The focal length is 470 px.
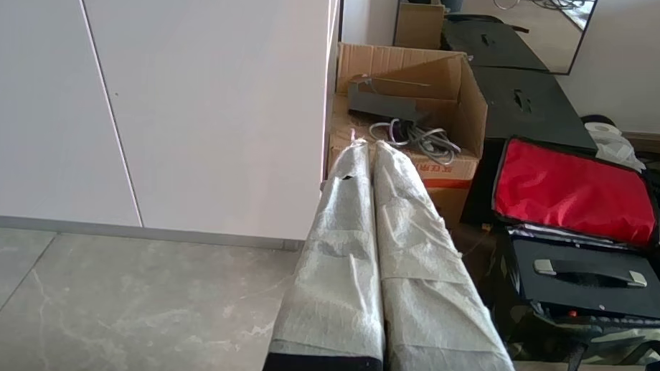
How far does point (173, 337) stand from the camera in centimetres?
85.8

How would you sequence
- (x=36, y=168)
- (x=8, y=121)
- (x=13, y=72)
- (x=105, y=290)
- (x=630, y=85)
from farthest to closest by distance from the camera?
(x=630, y=85) → (x=105, y=290) → (x=36, y=168) → (x=8, y=121) → (x=13, y=72)

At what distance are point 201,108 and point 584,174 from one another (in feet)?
2.496

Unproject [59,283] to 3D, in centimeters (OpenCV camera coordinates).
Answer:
(-55.3, 20.0, 94.1)

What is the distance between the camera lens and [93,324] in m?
0.871

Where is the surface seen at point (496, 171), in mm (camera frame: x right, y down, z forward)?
(366, -31, 1026)

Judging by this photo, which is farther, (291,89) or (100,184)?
(100,184)

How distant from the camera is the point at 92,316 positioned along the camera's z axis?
88.5 centimetres

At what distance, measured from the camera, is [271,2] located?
631mm

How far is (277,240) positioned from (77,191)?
0.411 metres

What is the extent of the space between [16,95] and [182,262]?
0.447 metres

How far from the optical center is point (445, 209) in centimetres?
103.6

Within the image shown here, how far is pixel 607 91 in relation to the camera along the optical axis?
52.31 inches

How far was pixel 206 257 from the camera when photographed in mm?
1016

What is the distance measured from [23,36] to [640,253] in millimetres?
1137

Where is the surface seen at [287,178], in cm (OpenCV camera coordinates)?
(-7.6, -1.2, 82.5)

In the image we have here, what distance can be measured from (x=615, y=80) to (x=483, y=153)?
60.6cm

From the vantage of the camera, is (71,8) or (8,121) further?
(8,121)

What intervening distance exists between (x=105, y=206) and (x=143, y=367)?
0.313m

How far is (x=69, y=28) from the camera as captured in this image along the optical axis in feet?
2.218

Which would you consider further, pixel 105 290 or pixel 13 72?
pixel 105 290

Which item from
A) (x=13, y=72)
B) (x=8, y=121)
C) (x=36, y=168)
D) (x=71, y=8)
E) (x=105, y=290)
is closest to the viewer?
(x=71, y=8)

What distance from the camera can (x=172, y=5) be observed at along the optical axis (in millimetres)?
644
